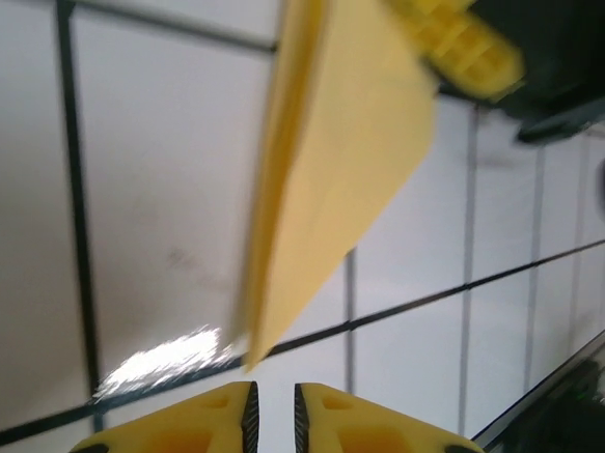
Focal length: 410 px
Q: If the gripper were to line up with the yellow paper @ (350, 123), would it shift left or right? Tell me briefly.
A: Going by the photo, right.
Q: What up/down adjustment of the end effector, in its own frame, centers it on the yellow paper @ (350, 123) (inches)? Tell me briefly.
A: Should be 1.8 in up.
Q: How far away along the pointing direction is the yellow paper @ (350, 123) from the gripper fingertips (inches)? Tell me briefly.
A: The yellow paper @ (350, 123): 3.7 in.
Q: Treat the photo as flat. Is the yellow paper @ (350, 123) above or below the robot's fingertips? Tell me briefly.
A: The yellow paper @ (350, 123) appears above the robot's fingertips in the photo.
